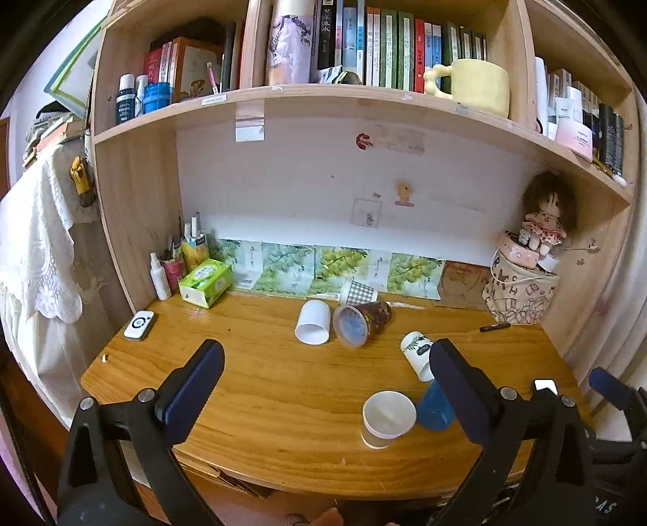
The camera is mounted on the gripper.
How much more distant from the viewpoint is pixel (330, 206) than pixel (315, 330)?

Approx. 12.2 centimetres

How far from the camera would you say pixel (401, 177) is?

Approx. 54.4 centimetres

Locate a plain white cup with one point.

(312, 323)

